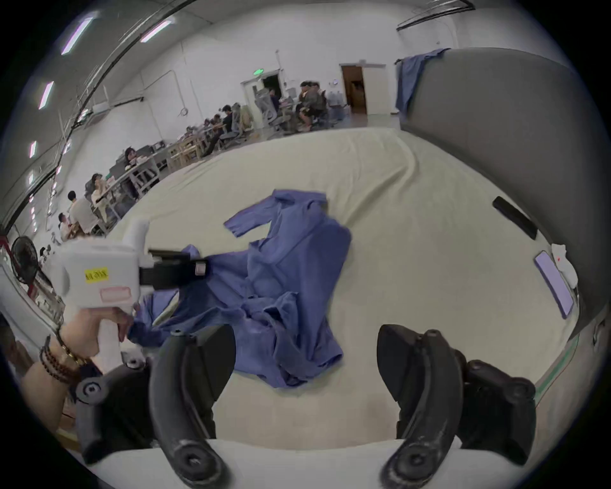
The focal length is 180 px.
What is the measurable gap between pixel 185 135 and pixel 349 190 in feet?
21.872

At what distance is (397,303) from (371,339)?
61 millimetres

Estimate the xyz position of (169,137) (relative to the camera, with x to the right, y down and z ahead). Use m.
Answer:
(-6.133, -4.814, 5.667)

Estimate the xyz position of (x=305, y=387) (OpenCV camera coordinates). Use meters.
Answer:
(0.000, 0.160, 0.162)

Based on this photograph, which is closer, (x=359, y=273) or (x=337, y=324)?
(x=337, y=324)

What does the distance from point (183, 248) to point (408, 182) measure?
24.30 inches

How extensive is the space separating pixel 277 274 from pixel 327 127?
464.2 centimetres

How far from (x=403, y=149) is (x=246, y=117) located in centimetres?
547.8

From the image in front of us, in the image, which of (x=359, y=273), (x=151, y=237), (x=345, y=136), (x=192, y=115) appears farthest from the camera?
(x=192, y=115)

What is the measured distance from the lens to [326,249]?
259 mm

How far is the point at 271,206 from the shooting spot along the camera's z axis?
441mm

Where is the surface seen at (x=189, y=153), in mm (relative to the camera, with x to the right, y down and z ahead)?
(-3416, -2693, 4188)

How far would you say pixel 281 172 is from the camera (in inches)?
23.90

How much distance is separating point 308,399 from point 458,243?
0.342 meters

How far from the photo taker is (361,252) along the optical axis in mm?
286

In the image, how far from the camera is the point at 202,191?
0.654 metres

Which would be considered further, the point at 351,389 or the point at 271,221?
the point at 271,221

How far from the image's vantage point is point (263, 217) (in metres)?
0.410

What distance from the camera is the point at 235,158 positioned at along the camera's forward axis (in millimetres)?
944

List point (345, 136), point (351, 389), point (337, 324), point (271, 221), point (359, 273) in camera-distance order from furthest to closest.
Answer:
point (345, 136) → point (271, 221) → point (359, 273) → point (337, 324) → point (351, 389)

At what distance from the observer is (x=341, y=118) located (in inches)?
187.40

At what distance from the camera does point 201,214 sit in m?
0.497

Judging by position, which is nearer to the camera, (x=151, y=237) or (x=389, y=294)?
(x=389, y=294)
